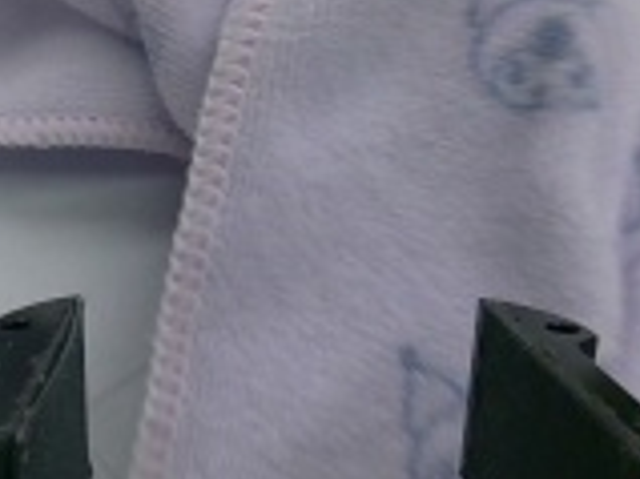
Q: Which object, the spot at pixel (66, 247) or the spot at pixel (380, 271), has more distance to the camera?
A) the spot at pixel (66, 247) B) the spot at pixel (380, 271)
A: A
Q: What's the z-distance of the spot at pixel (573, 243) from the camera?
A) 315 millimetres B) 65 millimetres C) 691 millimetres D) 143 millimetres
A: D
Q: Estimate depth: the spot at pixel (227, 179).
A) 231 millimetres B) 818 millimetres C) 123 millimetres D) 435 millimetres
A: C
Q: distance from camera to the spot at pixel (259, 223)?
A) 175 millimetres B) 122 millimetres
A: B
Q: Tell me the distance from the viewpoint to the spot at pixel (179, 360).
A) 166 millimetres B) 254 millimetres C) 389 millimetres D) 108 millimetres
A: D
